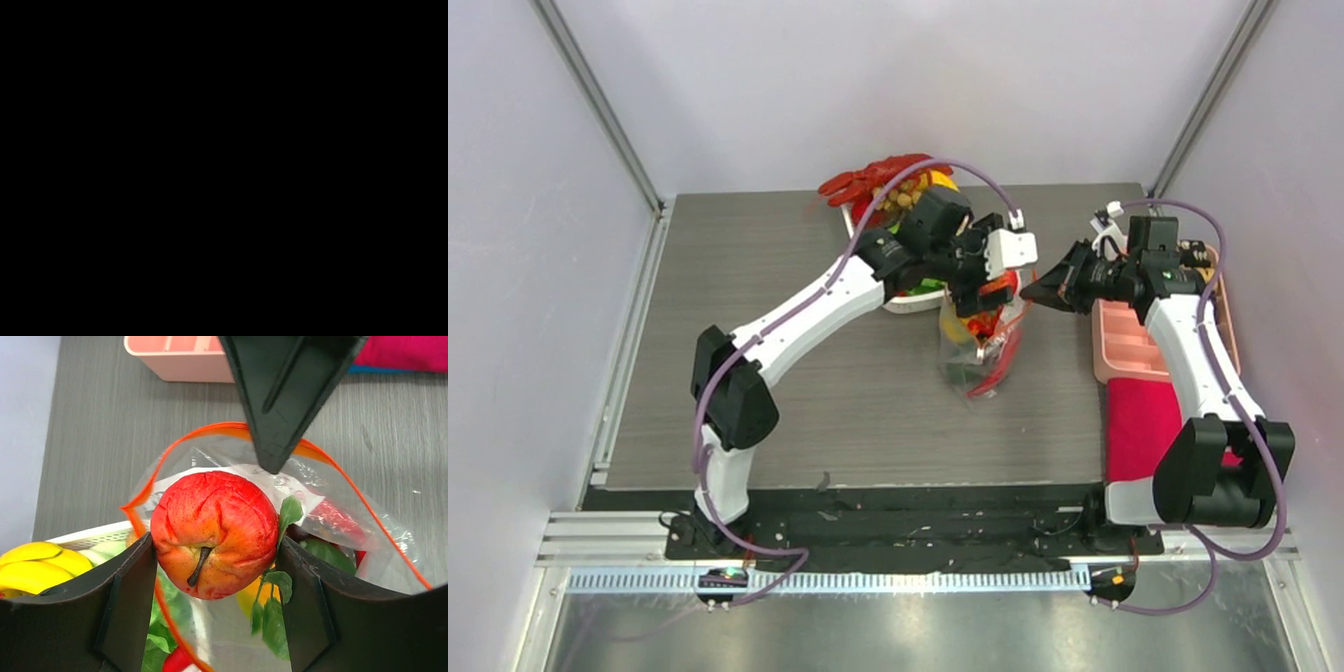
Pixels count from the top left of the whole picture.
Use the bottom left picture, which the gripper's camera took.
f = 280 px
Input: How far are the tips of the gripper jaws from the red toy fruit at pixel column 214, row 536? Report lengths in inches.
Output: 1.2
